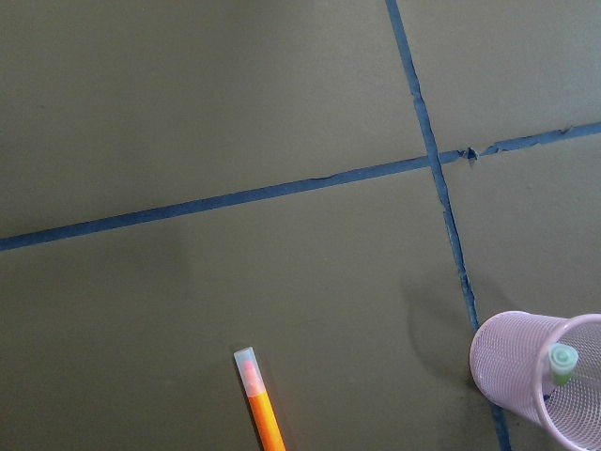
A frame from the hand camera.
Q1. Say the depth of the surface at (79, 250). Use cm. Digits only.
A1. 36.0

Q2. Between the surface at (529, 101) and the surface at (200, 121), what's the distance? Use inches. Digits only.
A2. 11.9

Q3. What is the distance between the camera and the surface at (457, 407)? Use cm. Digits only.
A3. 36.5

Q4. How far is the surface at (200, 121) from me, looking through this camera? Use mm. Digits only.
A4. 381

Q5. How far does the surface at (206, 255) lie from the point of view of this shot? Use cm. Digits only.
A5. 36.7

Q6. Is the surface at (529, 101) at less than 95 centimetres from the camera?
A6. yes

